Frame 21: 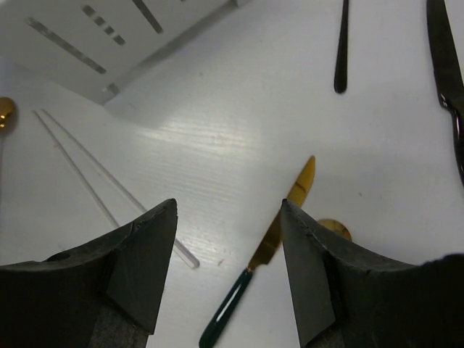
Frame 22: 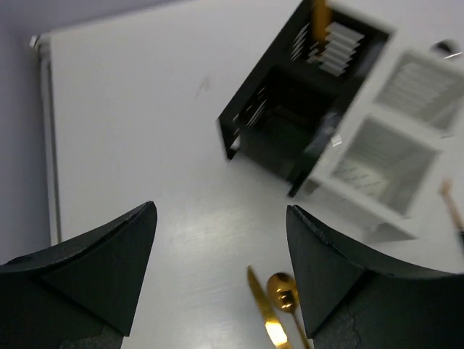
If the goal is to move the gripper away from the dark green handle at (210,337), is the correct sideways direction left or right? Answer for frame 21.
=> Right
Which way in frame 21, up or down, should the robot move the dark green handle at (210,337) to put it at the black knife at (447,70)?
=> Up
